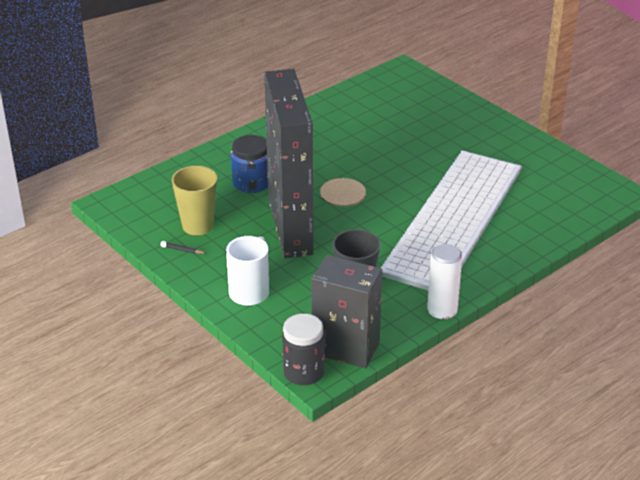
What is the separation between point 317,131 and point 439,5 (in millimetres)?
2352

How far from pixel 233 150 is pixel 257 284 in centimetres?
36.0

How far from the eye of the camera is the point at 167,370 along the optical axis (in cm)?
326.3

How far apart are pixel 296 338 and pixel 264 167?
0.554m

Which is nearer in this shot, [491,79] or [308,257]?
[308,257]

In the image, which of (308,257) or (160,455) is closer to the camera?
(308,257)

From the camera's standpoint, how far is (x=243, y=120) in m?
4.212

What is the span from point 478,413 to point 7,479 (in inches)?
46.04

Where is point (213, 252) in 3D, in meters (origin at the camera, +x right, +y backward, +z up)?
(-0.201, -2.337, -0.024)

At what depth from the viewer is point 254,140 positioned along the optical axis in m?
2.464

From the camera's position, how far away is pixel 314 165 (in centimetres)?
256.1

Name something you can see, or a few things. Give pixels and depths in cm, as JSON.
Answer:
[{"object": "cup", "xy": [195, 198], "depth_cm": 231.1}]

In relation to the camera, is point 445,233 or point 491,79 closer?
point 445,233

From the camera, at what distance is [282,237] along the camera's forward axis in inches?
90.74

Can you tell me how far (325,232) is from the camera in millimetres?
2385

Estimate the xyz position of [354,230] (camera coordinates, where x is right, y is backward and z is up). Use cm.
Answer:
(6.1, -220.7, 1.7)

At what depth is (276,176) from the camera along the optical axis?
2.286 m

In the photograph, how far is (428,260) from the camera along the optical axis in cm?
229.1
